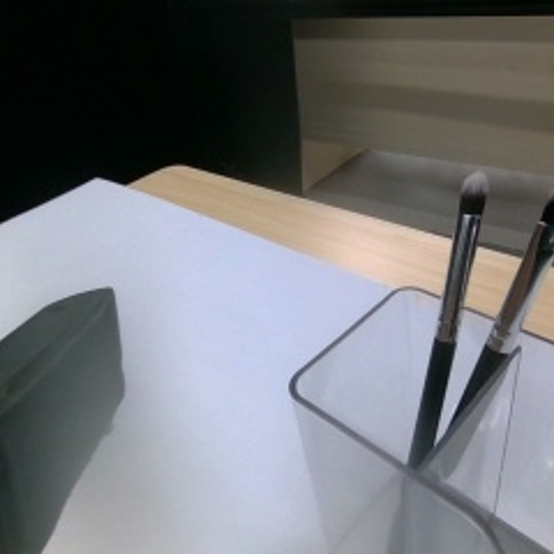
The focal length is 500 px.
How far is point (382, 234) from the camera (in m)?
0.434
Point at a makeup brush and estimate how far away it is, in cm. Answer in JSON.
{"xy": [474, 192], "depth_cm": 14.8}
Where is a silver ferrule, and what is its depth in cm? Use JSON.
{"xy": [548, 236], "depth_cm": 13.3}
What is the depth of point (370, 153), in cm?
216.8
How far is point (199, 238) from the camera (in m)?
0.424
